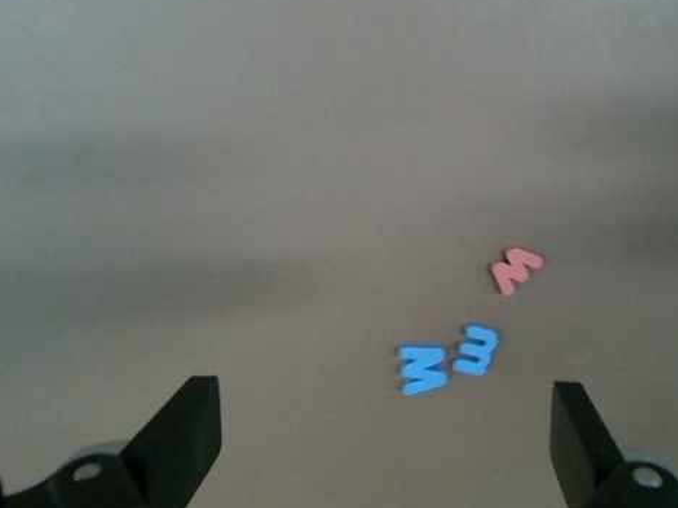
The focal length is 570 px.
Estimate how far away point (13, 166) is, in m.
0.35
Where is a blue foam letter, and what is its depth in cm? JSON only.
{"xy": [480, 341], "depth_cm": 41.0}
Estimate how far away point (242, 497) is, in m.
0.43
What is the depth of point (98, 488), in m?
0.10
